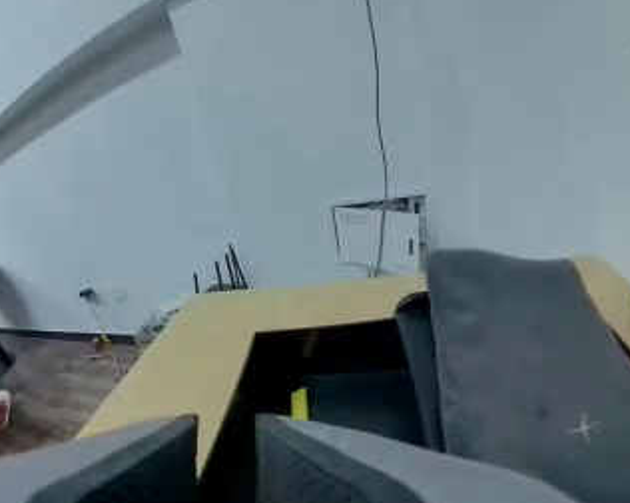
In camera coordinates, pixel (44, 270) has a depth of 136.2 centimetres.
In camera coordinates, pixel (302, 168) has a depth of 93.0 centimetres.
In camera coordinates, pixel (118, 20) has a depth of 71.9 centimetres.
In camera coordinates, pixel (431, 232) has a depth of 96.1 centimetres.
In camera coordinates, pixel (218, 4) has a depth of 73.2 centimetres.
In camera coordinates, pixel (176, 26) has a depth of 76.0 centimetres.
